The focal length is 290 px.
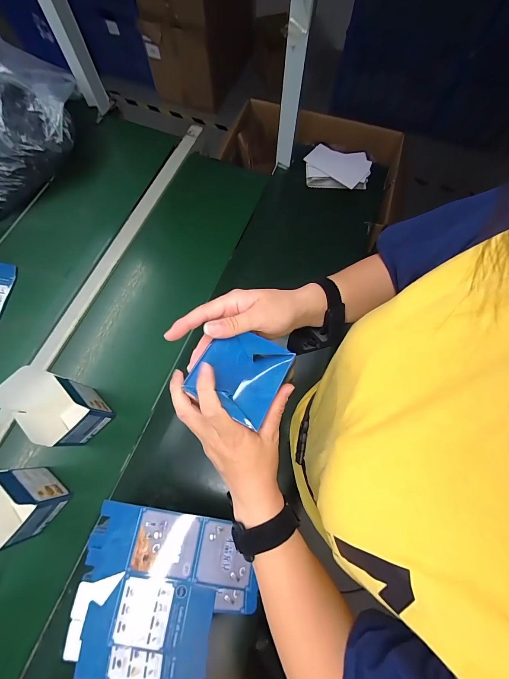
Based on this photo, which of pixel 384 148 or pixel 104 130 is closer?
pixel 104 130

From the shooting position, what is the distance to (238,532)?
0.27m

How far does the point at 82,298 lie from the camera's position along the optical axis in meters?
0.67

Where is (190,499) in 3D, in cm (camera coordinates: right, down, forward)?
(-11.7, 29.3, 53.1)

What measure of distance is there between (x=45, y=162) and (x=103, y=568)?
85.0cm

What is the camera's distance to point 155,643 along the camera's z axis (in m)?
0.37

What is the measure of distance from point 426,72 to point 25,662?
7.990 feet

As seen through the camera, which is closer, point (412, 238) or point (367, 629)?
point (367, 629)

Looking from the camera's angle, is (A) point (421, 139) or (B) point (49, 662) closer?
(B) point (49, 662)

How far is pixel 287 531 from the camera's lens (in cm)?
27.2

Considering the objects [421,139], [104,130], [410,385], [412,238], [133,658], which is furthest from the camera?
[421,139]

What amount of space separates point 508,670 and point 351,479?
4.10 inches

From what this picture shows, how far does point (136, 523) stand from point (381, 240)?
0.51 metres

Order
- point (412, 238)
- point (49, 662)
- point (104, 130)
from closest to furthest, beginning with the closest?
point (412, 238)
point (49, 662)
point (104, 130)

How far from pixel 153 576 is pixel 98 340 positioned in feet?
1.44

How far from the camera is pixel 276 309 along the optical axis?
0.28m

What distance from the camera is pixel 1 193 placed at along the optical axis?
2.217ft

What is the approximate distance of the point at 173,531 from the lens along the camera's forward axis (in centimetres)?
41.2

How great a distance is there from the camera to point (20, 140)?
2.122 feet

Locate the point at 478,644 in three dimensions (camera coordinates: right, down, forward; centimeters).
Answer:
(10.9, 14.8, 14.1)

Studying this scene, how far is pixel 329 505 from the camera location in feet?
0.74

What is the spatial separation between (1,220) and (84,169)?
27.4 centimetres

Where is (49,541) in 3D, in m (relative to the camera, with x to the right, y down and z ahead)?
(-0.367, 0.361, 0.518)
